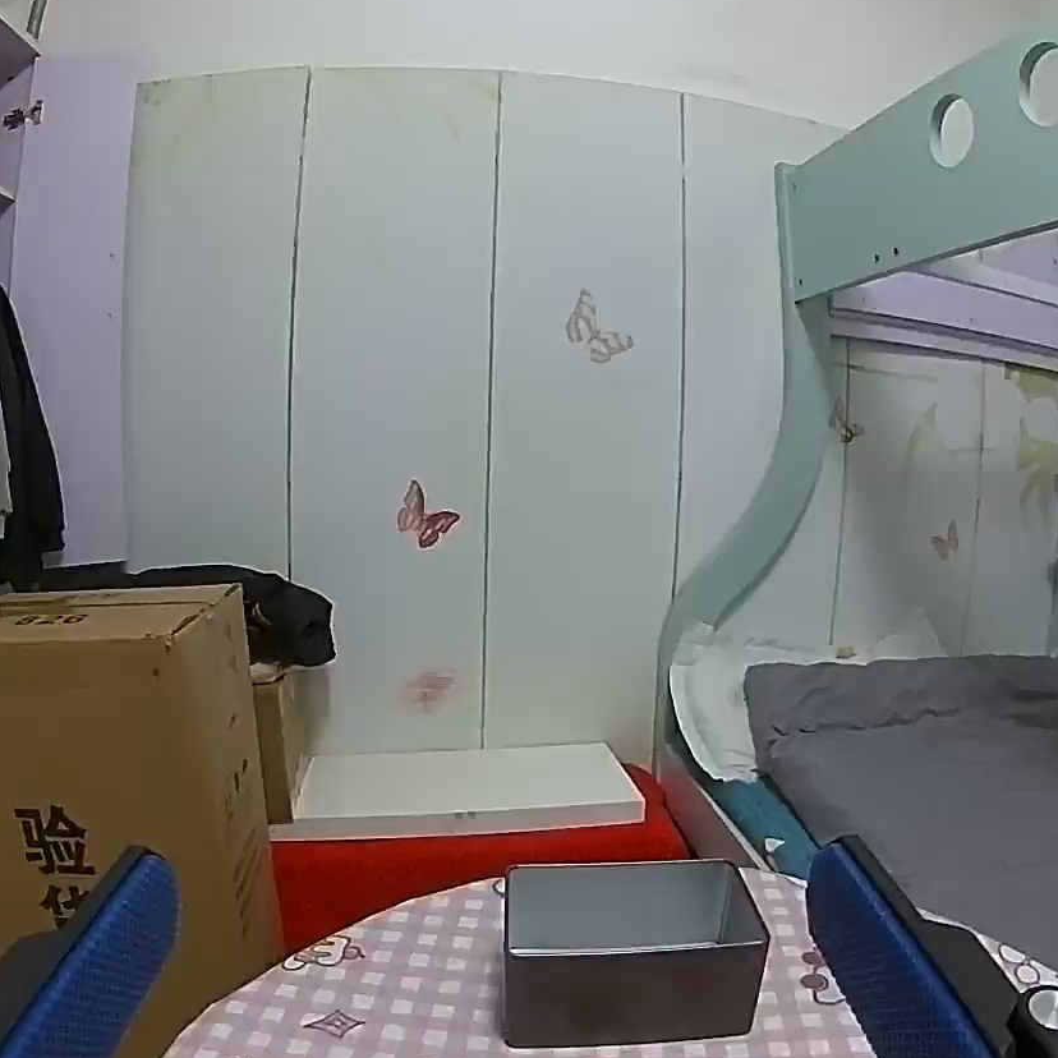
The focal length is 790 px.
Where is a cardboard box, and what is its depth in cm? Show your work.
Pixel: (285, 694)
Edge pixels: (280, 669), (293, 820)
Size in pixels = sqrt((293 - 280)^2 + (820 - 669)^2) = 152 px
Physical size: about 26.2 cm
Depth = focal length * physical size / size in pixels = 790 * 26.2 / 152 = 136.2 cm
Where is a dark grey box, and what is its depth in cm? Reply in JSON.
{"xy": [612, 953], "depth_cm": 37.3}
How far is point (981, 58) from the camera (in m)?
0.726
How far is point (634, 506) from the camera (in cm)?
157.3
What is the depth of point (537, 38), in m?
1.337
